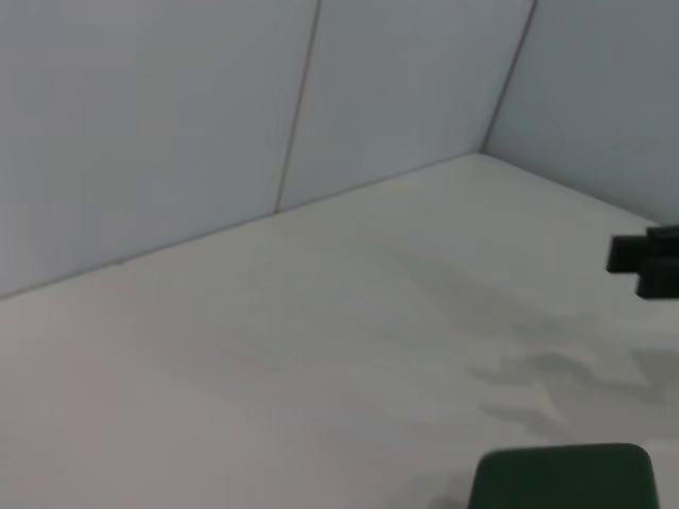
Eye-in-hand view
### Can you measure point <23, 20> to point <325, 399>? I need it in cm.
~21 centimeters

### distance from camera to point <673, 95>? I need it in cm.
~64 centimeters

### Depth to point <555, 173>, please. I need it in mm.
~720 millimeters

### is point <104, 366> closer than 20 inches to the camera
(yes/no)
Yes

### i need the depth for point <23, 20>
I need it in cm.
~26 centimeters

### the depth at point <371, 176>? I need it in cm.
~57 centimeters

